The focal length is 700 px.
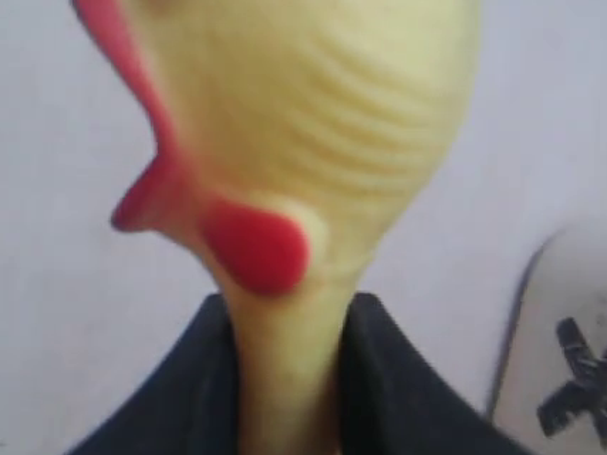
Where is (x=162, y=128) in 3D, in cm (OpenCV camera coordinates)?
(-1.8, -1.2, 8.7)

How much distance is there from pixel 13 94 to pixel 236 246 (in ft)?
0.563

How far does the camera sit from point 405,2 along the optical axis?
82 millimetres

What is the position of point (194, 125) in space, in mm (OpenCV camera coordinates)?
(-14, -13, 86)

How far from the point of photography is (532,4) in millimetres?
347

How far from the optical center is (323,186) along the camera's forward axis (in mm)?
89

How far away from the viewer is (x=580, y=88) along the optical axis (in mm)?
375

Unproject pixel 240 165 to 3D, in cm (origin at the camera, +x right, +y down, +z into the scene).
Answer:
(-0.8, -0.8, 8.7)

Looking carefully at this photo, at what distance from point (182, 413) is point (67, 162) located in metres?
0.180

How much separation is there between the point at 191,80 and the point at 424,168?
33 mm

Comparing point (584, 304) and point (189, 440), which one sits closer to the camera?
point (189, 440)

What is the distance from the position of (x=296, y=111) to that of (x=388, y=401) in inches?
1.41

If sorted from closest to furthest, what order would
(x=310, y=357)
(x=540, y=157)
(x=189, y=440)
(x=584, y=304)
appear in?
1. (x=189, y=440)
2. (x=310, y=357)
3. (x=584, y=304)
4. (x=540, y=157)

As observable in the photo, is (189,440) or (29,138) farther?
(29,138)

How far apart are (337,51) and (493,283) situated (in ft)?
0.991

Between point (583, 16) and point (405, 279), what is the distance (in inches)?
6.75

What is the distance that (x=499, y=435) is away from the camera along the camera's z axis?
3.10 inches

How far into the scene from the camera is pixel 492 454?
0.074 meters

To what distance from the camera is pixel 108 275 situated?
0.257 m

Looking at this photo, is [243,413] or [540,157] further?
[540,157]

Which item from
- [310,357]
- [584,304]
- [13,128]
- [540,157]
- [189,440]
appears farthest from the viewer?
[540,157]

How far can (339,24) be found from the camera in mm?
80

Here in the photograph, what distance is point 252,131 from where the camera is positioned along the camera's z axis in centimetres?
8.5
